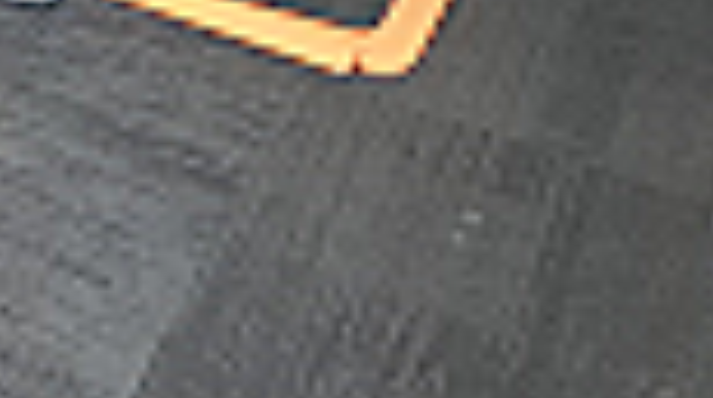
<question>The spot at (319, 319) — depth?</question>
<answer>Somewhere near 88.2 centimetres.</answer>
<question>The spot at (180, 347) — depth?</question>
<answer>Somewhere near 85.8 centimetres.</answer>
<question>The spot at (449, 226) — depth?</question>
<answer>Somewhere near 94.3 centimetres.</answer>
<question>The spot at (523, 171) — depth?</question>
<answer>Somewhere near 98.3 centimetres.</answer>
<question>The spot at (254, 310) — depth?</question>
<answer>Somewhere near 88.2 centimetres.</answer>
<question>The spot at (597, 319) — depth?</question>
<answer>Somewhere near 90.0 centimetres.</answer>
